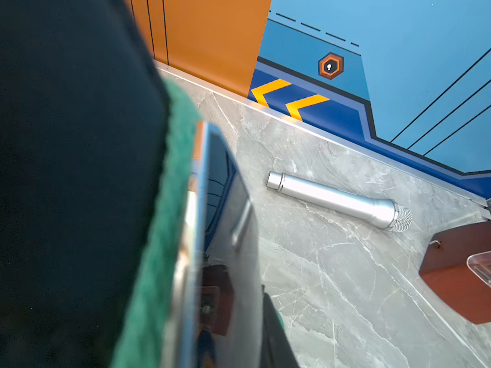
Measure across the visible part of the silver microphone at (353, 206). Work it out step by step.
True size ≈ 23.4 cm
Opposite edges: (266, 185), (411, 220)
Size in pixels = √((411 - 266)² + (220 - 185)²) = 149 px
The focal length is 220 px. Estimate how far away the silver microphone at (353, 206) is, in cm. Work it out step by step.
Depth = focal length · true size / size in pixels = 220 · 23.4 / 149 = 34.6 cm
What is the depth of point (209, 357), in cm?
6.8
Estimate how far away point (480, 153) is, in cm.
43.2
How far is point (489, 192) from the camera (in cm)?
48.1
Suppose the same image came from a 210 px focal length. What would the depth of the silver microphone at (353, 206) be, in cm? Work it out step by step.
Depth = focal length · true size / size in pixels = 210 · 23.4 / 149 = 33.0 cm
